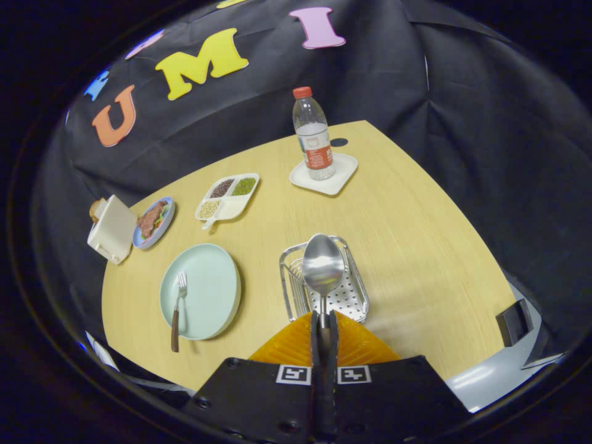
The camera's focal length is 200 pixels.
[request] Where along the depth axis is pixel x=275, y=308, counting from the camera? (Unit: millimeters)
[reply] 270mm
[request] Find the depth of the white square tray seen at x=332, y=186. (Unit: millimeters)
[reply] 400mm
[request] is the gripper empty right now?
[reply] No, it's holding a metal spoon.
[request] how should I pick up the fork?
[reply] Grip it by the brown handle.
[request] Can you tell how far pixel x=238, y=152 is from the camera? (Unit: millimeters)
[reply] 806mm
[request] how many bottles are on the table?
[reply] There is one bottle on the table.
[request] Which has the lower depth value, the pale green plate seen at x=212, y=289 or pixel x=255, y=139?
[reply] The pale green plate seen at x=212, y=289
